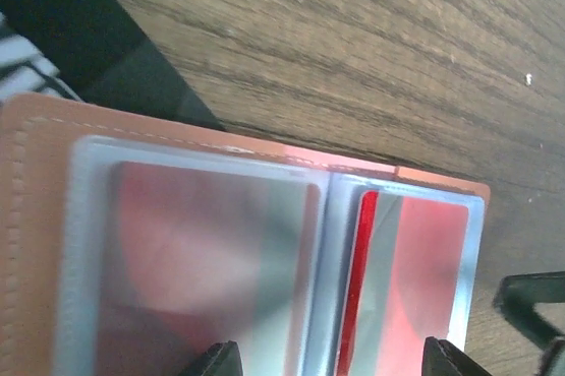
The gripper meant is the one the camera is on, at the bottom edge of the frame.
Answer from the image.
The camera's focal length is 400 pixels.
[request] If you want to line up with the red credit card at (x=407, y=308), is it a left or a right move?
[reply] right
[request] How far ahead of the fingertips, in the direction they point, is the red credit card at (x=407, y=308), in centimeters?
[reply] 3.7 cm
